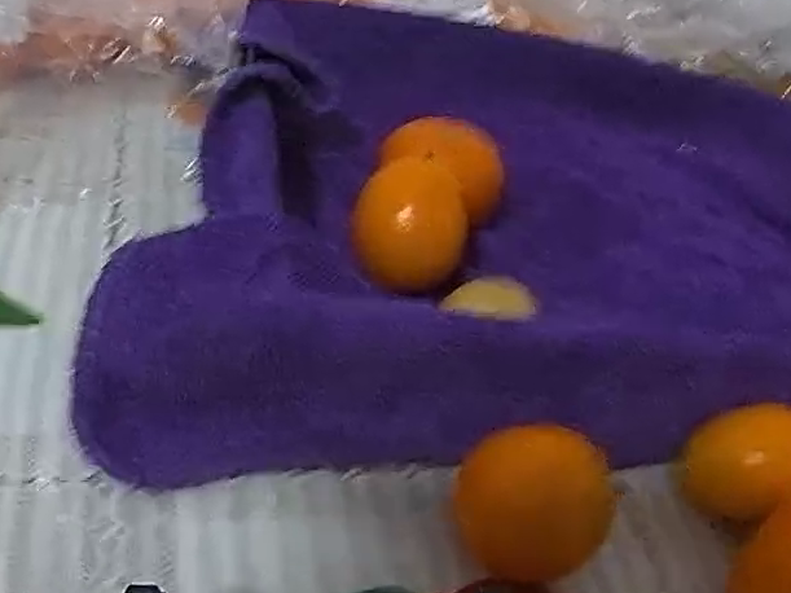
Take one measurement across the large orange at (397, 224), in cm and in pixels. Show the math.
Actual span ~ 3.2 cm
Endpoints: (351, 224), (467, 224)
Apparent span = 467 - 351 = 116 px
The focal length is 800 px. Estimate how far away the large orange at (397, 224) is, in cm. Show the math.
Distance = focal length * actual span / apparent span = 800 * 3.2 / 116 = 22.1 cm
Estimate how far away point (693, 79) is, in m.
0.326
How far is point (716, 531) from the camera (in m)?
0.182
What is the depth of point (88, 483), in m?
0.166
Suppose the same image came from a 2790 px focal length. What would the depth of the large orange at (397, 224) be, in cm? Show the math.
Distance = focal length * actual span / apparent span = 2790 * 3.2 / 116 = 77.0 cm
